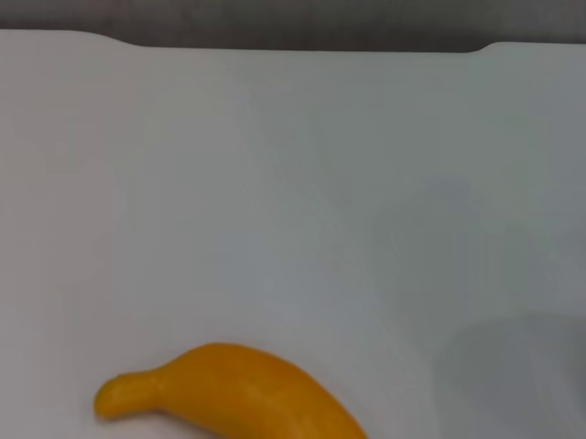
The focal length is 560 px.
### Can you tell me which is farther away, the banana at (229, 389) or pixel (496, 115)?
pixel (496, 115)

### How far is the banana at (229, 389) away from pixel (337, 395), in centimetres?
6.3

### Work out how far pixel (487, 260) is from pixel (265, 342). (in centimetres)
15.0

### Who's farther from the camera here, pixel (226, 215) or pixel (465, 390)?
pixel (226, 215)

